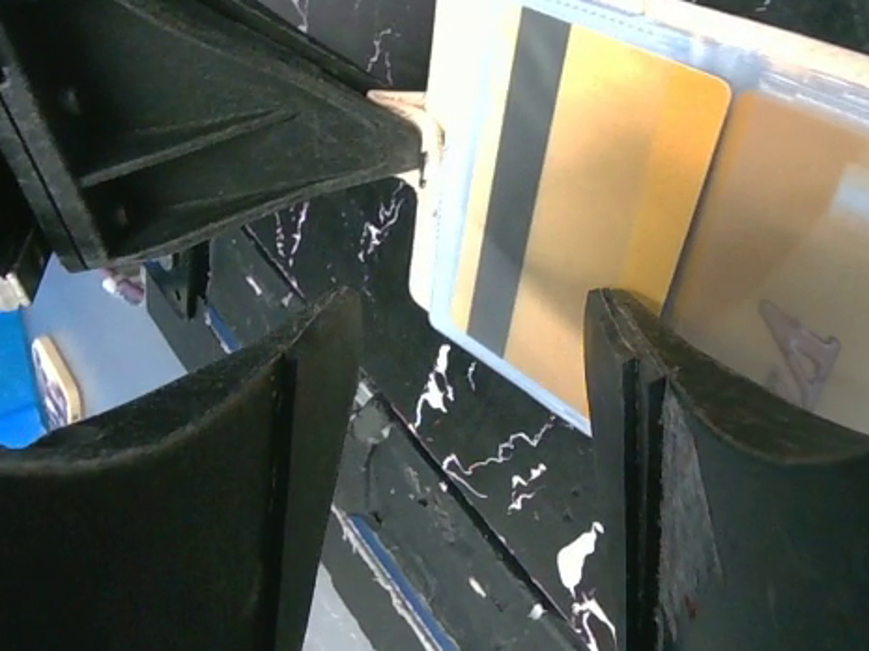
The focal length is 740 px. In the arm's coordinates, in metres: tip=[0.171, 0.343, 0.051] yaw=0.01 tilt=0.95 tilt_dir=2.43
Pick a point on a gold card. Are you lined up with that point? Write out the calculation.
Gold card: at (866, 275)
Going straight down, the gripper lands at: (553, 267)
Error right in the picture ≈ 0.065 m
Error up in the picture ≈ 0.016 m
Picture right, in the arm's axes = (cos(yaw), sin(yaw)) = (cos(0.01), sin(0.01)) = (1.000, 0.010)
Picture up, in the arm's axes = (-sin(yaw), cos(yaw)) = (-0.010, 1.000)
Move = error right × picture right + error up × picture up = 0.065 × (1.000, 0.010) + 0.016 × (-0.010, 1.000) = (0.065, 0.017) m
Goal = tip + move = (0.171, 0.343) + (0.065, 0.017) = (0.236, 0.360) m
Distance to move = √(0.065² + 0.017²) = 0.067 m
Lined up (within 0.02 m)? 0.067 ≥ 0.02, so no
